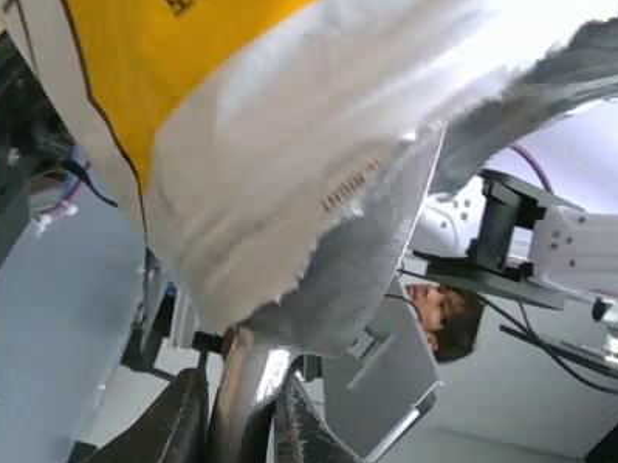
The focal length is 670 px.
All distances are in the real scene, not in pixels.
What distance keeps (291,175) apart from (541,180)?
0.631 meters

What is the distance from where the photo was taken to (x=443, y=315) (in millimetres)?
1774

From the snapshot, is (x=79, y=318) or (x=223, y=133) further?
(x=79, y=318)

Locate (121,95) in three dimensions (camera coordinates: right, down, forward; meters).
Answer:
(-0.031, -0.023, 0.111)

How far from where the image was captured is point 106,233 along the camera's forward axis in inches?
25.35

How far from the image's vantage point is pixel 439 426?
3.420m

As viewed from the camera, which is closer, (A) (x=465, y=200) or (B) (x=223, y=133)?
(B) (x=223, y=133)

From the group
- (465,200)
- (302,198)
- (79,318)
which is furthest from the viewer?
(79,318)

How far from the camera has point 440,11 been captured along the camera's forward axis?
101 millimetres

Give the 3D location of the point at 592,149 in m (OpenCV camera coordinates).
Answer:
(0.283, -0.081, 0.685)

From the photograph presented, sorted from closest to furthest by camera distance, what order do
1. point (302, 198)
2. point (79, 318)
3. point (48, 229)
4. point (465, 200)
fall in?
point (302, 198) → point (48, 229) → point (465, 200) → point (79, 318)

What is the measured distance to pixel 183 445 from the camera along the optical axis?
0.097 m

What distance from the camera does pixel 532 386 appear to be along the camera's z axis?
321.3 cm

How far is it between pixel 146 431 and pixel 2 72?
0.918 ft

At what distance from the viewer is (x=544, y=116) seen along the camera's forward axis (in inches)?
9.31

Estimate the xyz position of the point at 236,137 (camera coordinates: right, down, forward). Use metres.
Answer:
(-0.011, -0.014, 0.102)

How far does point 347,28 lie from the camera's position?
0.329 ft

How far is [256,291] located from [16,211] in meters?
0.328

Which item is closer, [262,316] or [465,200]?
[262,316]

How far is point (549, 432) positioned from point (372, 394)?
298.9cm

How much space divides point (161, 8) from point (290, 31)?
0.021 m

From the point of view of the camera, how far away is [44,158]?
390 mm

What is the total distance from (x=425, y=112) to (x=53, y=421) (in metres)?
0.590
